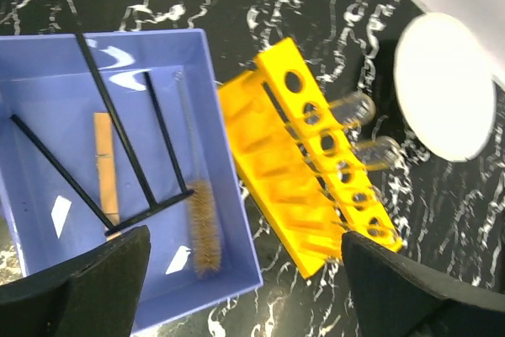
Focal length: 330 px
Q: If the pale wooden stick at 103,123 and the thin dark metal rod at 23,126 were packed in a box in reverse order from how the photo shows them, which side would the pale wooden stick at 103,123 be on, right or left?
[A] right
[B] left
A: [B] left
Q: Drag the thin dark metal rod at 23,126 horizontally toward the nearest side edge of the frame. Which of its sides is at the back, right or left?
[A] left
[B] right
A: [B] right
